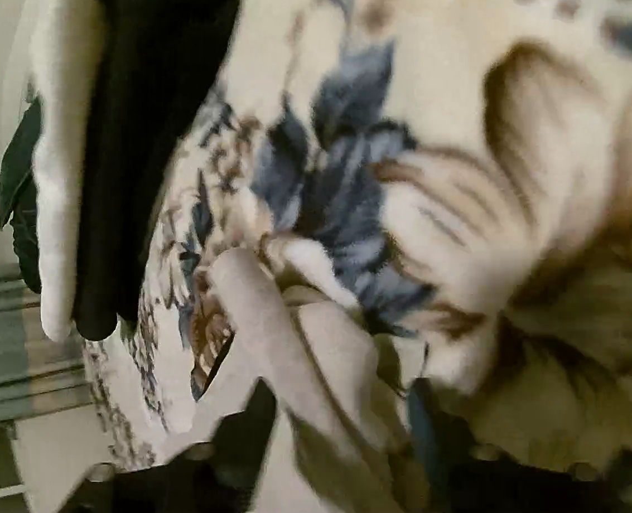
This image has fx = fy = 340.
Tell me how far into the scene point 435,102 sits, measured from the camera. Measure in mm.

115 mm

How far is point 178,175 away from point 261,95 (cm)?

14.8 cm

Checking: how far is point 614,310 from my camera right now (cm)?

7.3 cm

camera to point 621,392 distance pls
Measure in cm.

7.3 cm

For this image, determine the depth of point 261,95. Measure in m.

0.201 m

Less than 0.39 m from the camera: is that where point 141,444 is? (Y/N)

N

